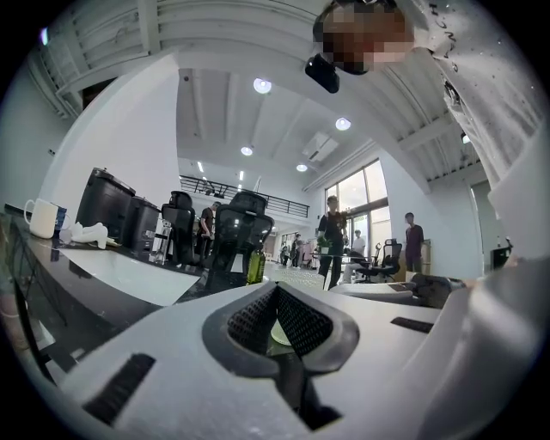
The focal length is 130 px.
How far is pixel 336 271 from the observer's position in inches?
82.95

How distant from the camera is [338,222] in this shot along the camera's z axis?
6.738 ft

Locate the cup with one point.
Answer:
(279, 334)

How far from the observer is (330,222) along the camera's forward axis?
6.811ft
